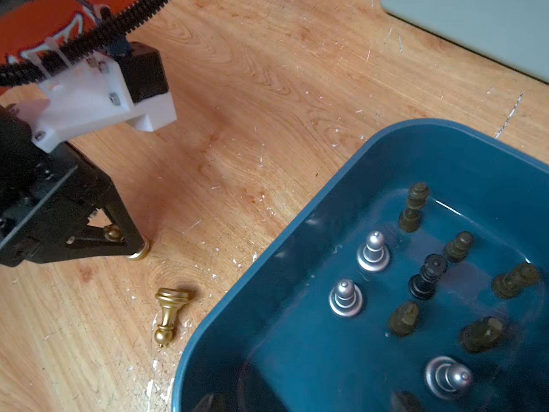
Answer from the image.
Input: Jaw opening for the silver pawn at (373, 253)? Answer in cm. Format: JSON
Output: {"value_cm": 2.4}
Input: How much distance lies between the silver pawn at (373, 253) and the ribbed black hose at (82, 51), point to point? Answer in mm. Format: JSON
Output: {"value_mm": 210}
